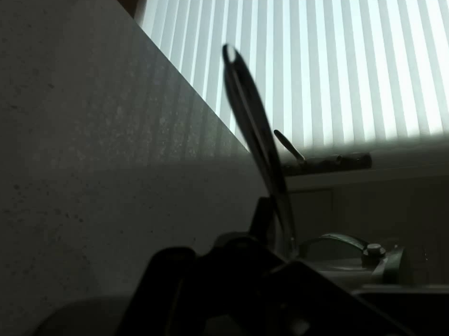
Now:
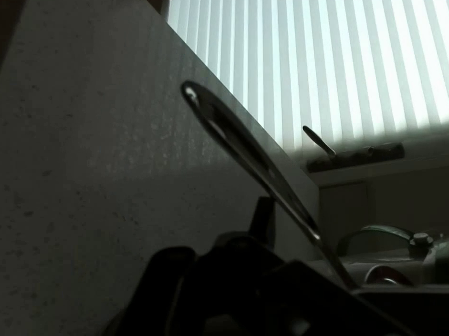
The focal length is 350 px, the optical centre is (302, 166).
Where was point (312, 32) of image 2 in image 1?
[290, 37]
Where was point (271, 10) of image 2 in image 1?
[251, 11]
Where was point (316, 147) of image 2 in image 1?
[285, 152]
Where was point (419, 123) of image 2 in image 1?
[387, 135]
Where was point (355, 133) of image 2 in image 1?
[325, 141]
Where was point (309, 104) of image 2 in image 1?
[282, 108]
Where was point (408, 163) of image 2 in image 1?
[374, 174]
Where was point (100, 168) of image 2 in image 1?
[44, 162]
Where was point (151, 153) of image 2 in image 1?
[103, 150]
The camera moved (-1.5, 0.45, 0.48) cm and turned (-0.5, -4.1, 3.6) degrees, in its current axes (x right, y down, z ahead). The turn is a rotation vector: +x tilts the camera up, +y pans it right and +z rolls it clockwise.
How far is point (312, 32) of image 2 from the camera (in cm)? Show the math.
Match in image 1: (290, 37)
Lens distortion: small
Corrected for the turn = (290, 37) rotated by (0.5, 4.1, -3.6) degrees = (307, 34)
Parallax in x = 307 - 312 = -5 px, too small to triangulate
Estimated depth ≈ 110.1 cm
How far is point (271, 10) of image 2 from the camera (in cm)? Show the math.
Match in image 1: (251, 11)
Lens distortion: small
Corrected for the turn = (251, 11) rotated by (0.5, 4.1, -3.6) degrees = (267, 11)
Parallax in x = 267 - 271 = -4 px, too small to triangulate
Estimated depth ≈ 120.0 cm
